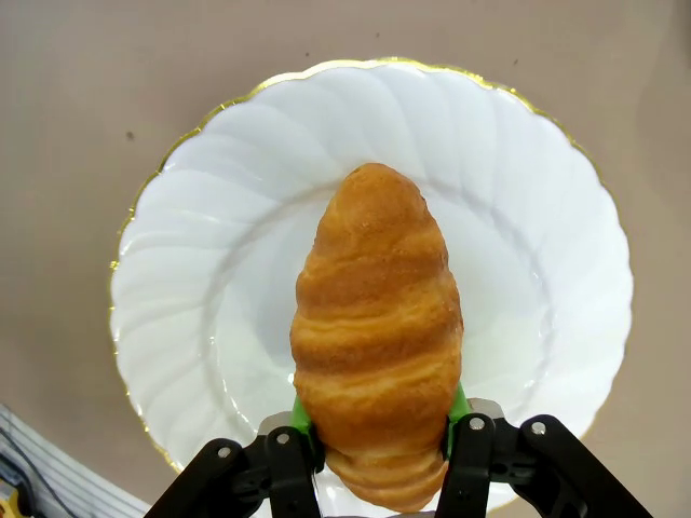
(1) How far off is the bread at pixel (378, 313) from whoever took this picture?
[1] 20.6 centimeters
[2] 38.5 centimeters
[3] 11.0 centimeters
Solution: 3
(2) How far does the camera sit from the white plate at pixel (206, 271)?
[1] 13.7 centimeters
[2] 6.3 centimeters
Solution: 1
(3) please estimate depth for pixel (261, 269)
[1] 3.2 centimeters
[2] 5.3 centimeters
[3] 8.6 centimeters
[4] 14.0 centimeters
Solution: 4
(4) Work out how far pixel (598, 313) is from the camera's viewpoint.
[1] 14.1 centimeters
[2] 8.2 centimeters
Solution: 1
(5) Would pixel (267, 153) be farther from the viewpoint than pixel (483, 464)?
[1] Yes
[2] No
Solution: 1
(6) Tell me the distance from the camera to pixel (669, 277).
[1] 23.7 centimeters
[2] 15.2 centimeters
[3] 9.7 centimeters
[4] 6.2 centimeters
Solution: 2
